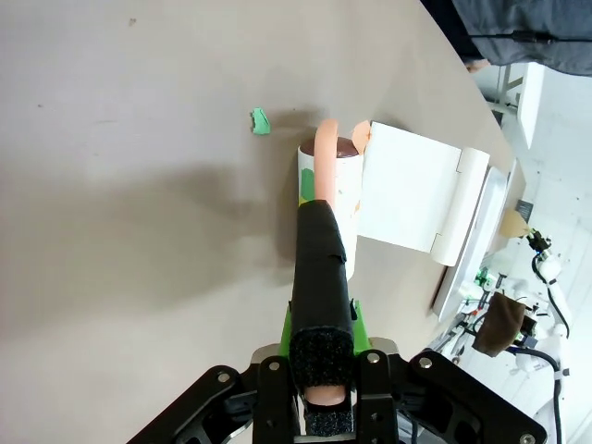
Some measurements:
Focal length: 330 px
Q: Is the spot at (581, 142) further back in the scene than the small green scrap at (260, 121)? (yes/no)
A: Yes
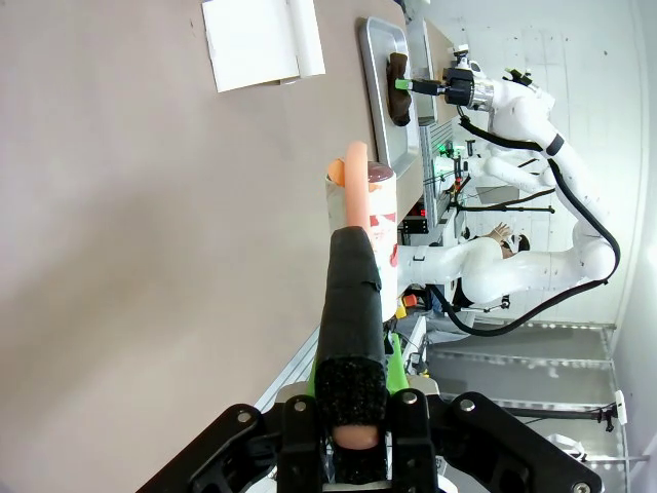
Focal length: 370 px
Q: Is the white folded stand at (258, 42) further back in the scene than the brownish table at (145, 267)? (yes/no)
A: Yes
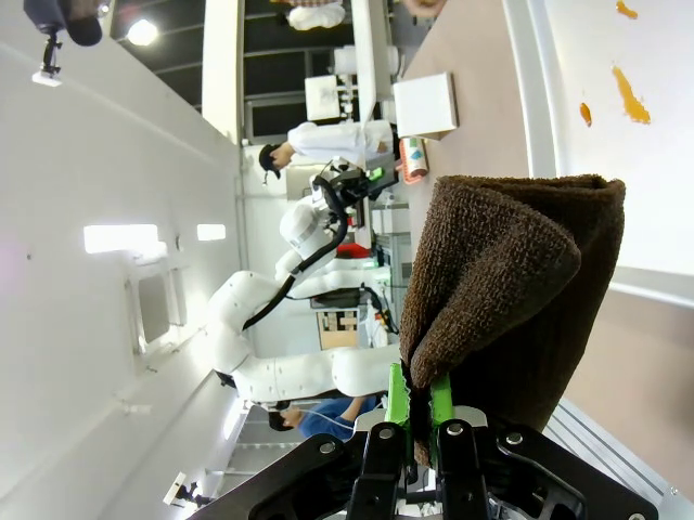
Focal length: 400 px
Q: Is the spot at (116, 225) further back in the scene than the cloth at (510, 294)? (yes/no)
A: Yes
